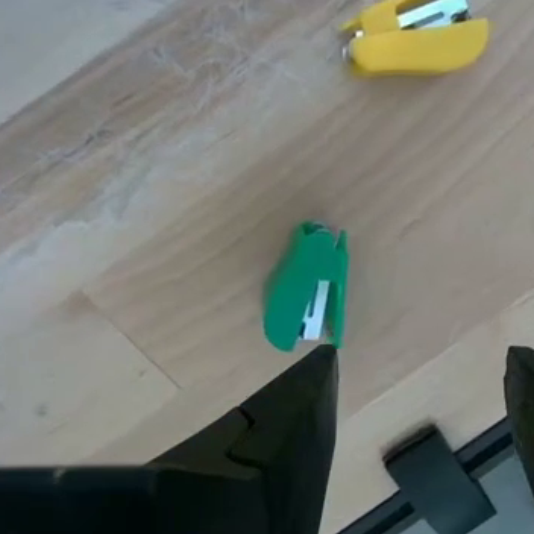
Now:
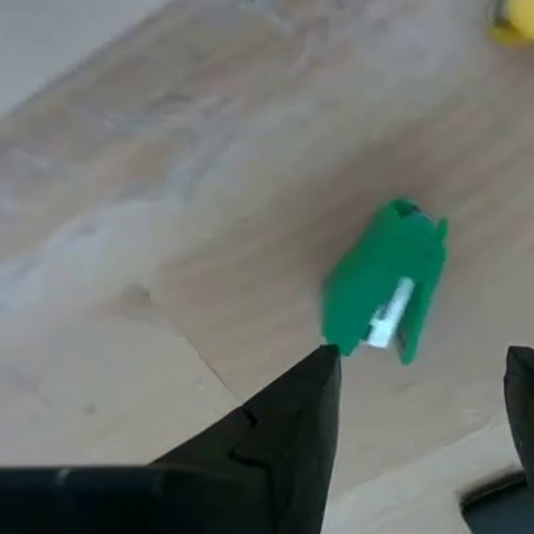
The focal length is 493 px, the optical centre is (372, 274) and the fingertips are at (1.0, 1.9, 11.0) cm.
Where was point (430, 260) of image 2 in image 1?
[337, 264]
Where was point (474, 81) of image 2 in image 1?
[340, 105]
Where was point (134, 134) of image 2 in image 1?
[69, 165]
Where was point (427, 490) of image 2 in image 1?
[353, 450]
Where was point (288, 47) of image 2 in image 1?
[191, 89]
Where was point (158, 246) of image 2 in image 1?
[96, 257]
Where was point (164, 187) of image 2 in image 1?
[98, 207]
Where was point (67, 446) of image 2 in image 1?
[21, 446]
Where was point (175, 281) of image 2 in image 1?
[112, 286]
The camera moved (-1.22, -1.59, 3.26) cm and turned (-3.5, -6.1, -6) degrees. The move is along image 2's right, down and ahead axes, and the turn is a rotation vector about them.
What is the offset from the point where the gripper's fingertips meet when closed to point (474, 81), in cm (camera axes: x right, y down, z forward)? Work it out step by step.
In image 1: (340, 105)
Lens distortion: small
Corrected for the turn = (340, 105) rotated by (3.5, 6.1, 6) degrees = (412, 71)
Parallax in x = 412 - 474 = -62 px
Pixels from centre = 412 - 372 = 40 px
Depth = (focal length * move right - pixels from centre * move ahead) / parallax = (493 * (-1.22) - 40 * 3.26) / (-62) = (-601.46 - 130.4) / (-62) = -731.86 / (-62) = 11.8 cm
Right of the camera = (x - centre x) * depth / focal length = (474 - 372) * 11.8 / 493 = 2.4 cm
Down from the camera = (y - centre y) * depth / focal length = (81 - 274) * 11.8 / 493 = -4.6 cm
Offset = (right, down, depth) - fingertips = (2.4, -4.6, 11.8) - (1.0, 1.9, 11.0) = (1.4, -6.5, 0.8) cm
Between the fingers? no
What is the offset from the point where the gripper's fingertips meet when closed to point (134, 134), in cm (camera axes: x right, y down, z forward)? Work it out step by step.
In image 1: (69, 165)
Lens distortion: small
Corrected for the turn = (69, 165) rotated by (3.5, 6.1, 6) degrees = (146, 113)
Parallax in y = 113 - 134 = -21 px
Pixels from centre = 113 - 274 = -161 px
Depth = (focal length * move down - pixels from centre * move ahead) / parallax = (493 * (-1.59) - (-161) * 3.26) / (-21) = (-783.87 - (-524.86)) / (-21) = -259.01 / (-21) = 12.3 cm
Right of the camera = (x - centre x) * depth / focal length = (134 - 372) * 12.3 / 493 = -5.9 cm
Down from the camera = (y - centre y) * depth / focal length = (134 - 274) * 12.3 / 493 = -3.5 cm
Offset = (right, down, depth) - fingertips = (-5.9, -3.5, 12.3) - (1.0, 1.9, 11.0) = (-6.9, -5.4, 1.3) cm
Between the fingers? no
